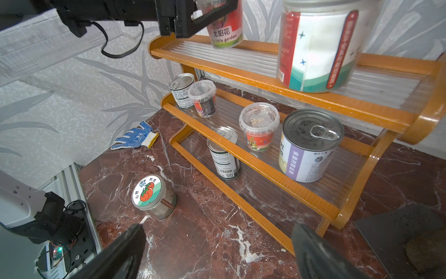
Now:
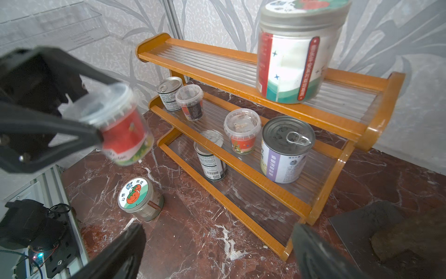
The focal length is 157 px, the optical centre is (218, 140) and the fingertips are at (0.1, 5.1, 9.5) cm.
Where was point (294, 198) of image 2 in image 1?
[318, 198]
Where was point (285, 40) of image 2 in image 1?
[316, 17]
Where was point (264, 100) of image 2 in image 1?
[286, 90]
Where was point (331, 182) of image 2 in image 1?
[362, 181]
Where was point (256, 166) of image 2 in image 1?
[273, 163]
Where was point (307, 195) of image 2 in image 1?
[331, 194]
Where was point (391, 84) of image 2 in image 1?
[444, 64]
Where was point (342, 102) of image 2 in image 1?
[379, 90]
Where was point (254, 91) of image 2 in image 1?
[274, 81]
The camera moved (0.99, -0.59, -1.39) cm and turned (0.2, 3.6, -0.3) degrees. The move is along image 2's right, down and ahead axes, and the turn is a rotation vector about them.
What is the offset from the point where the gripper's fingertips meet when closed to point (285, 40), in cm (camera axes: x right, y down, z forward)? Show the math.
Match in image 1: (316, 17)
Lens distortion: small
Without the rotation = (316, 17) rotated by (-0.2, -3.6, 0.3) degrees = (303, 23)
Parallax in x = 303 - 285 = 18 px
Pixels from centre = 303 - 218 = 85 px
Depth = (focal length × move right - pixels from centre × move ahead) / parallax = (157 × 0.99 - 85 × (-1.39)) / 18 = (155.43 - (-118.15)) / 18 = 273.58 / 18 = 15.2 cm
Right of the camera ≈ 6.6 cm
Down from the camera ≈ -9.1 cm
Offset = (right, down, depth) - fingertips = (6.6, -9.1, 15.2) - (0.1, 5.1, 9.5) = (6.5, -14.2, 5.7) cm
Would closing now pinch that exact spot? no
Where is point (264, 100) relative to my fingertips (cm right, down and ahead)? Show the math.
Match in image 1: (286, 90)
Lens distortion: small
Without the rotation = (286, 90) rotated by (-0.2, -3.6, 0.3) degrees = (275, 92)
Parallax in x = 275 - 264 = 11 px
Pixels from centre = 275 - 218 = 57 px
Depth = (focal length × move right - pixels from centre × move ahead) / parallax = (157 × 0.99 - 57 × (-1.39)) / 11 = (155.43 - (-79.23)) / 11 = 234.66 / 11 = 21.3 cm
Right of the camera ≈ 6.3 cm
Down from the camera ≈ -5.1 cm
Offset = (right, down, depth) - fingertips = (6.3, -5.1, 21.3) - (0.1, 5.1, 9.5) = (6.2, -10.2, 11.8) cm
Would closing now pinch that exact spot? no
